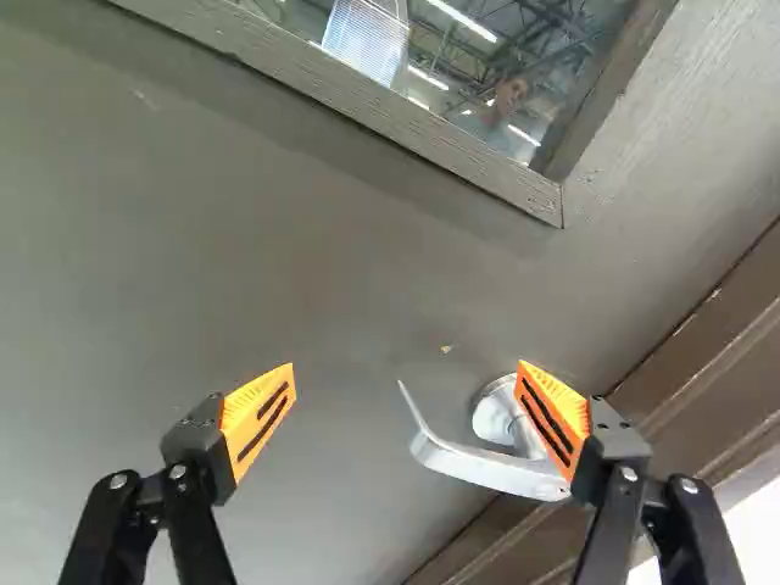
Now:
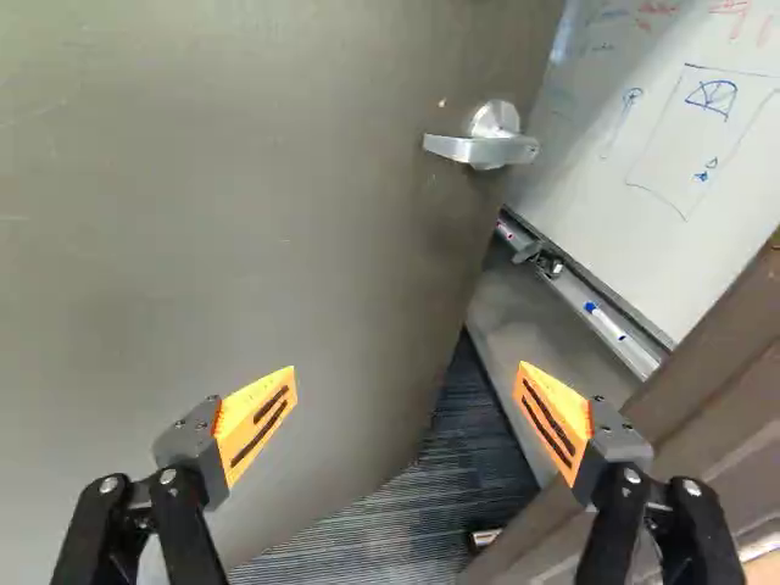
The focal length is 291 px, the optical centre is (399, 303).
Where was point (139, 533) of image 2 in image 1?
on the gripper
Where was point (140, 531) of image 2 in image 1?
on the gripper
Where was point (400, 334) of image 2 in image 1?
hidden
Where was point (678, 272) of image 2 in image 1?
hidden
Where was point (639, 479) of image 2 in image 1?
on the gripper
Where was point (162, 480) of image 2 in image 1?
on the gripper
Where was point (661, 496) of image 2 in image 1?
on the gripper
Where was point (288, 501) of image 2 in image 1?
hidden
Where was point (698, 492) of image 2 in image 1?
on the gripper
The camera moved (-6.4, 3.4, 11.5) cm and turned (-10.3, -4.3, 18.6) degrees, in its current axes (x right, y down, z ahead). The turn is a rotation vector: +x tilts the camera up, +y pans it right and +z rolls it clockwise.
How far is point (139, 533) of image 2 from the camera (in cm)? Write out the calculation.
Same point in image 1: it moves with the camera, so can't triangulate
Estimated depth ≈ 9.8 cm
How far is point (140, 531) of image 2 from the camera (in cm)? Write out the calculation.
Same point in image 1: it moves with the camera, so can't triangulate
Estimated depth ≈ 9.8 cm
